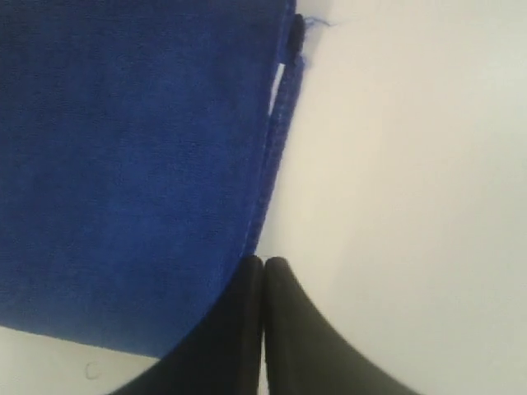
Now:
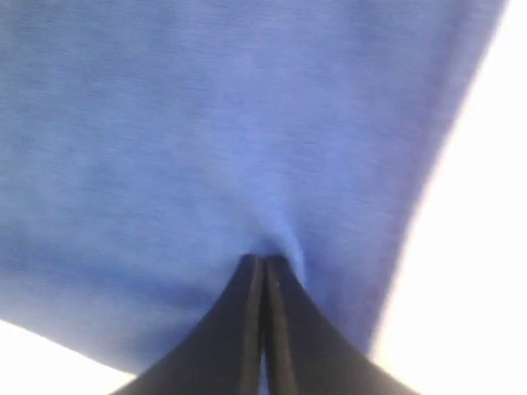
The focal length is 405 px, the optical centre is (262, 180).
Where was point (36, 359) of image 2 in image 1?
out of view
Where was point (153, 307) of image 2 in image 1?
[79, 320]
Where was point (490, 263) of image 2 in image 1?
[313, 290]
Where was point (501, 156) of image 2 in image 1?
[318, 221]
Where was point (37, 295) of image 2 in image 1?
out of view
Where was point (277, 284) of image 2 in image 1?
on the gripper
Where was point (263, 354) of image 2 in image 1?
on the gripper
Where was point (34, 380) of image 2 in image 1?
out of view
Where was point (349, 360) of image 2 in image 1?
on the gripper
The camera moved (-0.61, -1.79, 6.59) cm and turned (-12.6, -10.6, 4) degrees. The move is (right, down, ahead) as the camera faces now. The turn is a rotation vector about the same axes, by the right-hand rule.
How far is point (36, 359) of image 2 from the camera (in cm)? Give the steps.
Same point in image 1: out of view, so can't triangulate
Depth: about 15.4 cm
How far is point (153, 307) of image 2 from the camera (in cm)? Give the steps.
Same point in image 1: (79, 320)
Lens distortion: small
Corrected for the turn = (79, 320) rotated by (12.6, 10.6, -4) degrees = (176, 229)
Disparity in y = 229 - 307 = -78 px
Pixels from centre = 229 - 180 = 49 px
Depth = (focal length * move down - pixels from centre * move ahead) / disparity = (405 * (-1.79) - 49 * 6.59) / (-78) = (-724.95 - 322.91) / (-78) = -1047.86 / (-78) = 13.4 cm
